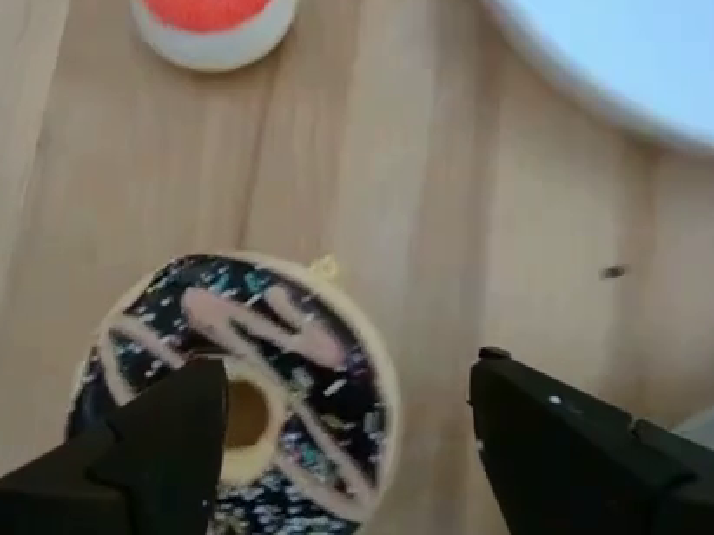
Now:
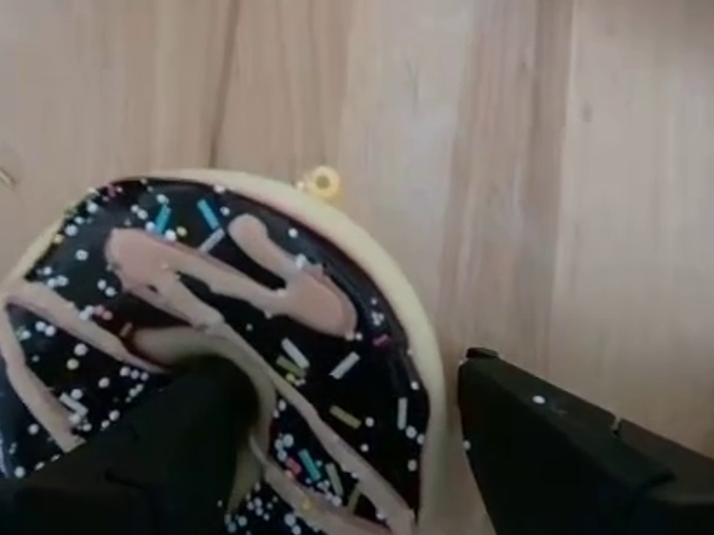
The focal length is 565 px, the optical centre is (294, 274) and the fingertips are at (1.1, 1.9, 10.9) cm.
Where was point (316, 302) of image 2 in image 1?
[318, 344]
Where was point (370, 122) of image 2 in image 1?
[356, 218]
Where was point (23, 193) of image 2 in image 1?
[98, 259]
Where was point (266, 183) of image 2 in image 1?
[289, 264]
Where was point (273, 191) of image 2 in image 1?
[293, 271]
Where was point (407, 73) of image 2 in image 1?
[379, 185]
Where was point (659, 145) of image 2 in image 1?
[554, 248]
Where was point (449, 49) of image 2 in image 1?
[409, 169]
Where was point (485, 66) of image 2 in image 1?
[435, 184]
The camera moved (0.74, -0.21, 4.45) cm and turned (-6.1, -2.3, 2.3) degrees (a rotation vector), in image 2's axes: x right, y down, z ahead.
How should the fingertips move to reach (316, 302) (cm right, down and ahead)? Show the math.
Match in image 1: (318, 344)
Lens distortion: small
With the camera's turn undone = (318, 344) rotated by (6.1, 2.3, -2.3) degrees = (342, 282)
Parallax in x = 342 − 316 = 26 px
Pixels from centre = 342 − 294 = 48 px
Depth = (focal length × move right − pixels from centre × move ahead) / parallax = (565 × 0.74 − 48 × 4.45) / 26 = (418.1 − 213.6) / 26 = 204.5 / 26 = 7.9 cm
Right of the camera = (x − centre x) × depth / focal length = (316 − 294) × 7.9 / 565 = 0.3 cm
Down from the camera = (y − centre y) × depth / focal length = (302 − 274) × 7.9 / 565 = 0.4 cm
From the fingertips = (right, down, depth) − fingertips = (0.3, 0.4, 7.9) − (1.1, 1.9, 10.9) = (-0.8, -1.5, -3.0) cm
Would closing now pinch that exact spot? no
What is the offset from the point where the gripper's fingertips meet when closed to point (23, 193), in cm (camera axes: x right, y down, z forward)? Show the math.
Match in image 1: (98, 259)
Lens distortion: small
With the camera's turn undone = (98, 259) rotated by (6.1, 2.3, -2.3) degrees = (120, 206)
Parallax in x = 120 − 23 = 97 px
Pixels from centre = 120 − 294 = -174 px
Depth = (focal length × move right − pixels from centre × move ahead) / parallax = (565 × 0.74 − (-174) × 4.45) / 97 = (418.1 − (-774.3)) / 97 = 1192.4 / 97 = 12.3 cm
Right of the camera = (x − centre x) × depth / focal length = (23 − 294) × 12.3 / 565 = -5.9 cm
Down from the camera = (y − centre y) × depth / focal length = (193 − 274) × 12.3 / 565 = -1.8 cm
From the fingertips = (right, down, depth) − fingertips = (-5.9, -1.8, 12.3) − (1.1, 1.9, 10.9) = (-7.0, -3.7, 1.4) cm
Would closing now pinch that exact spot? no
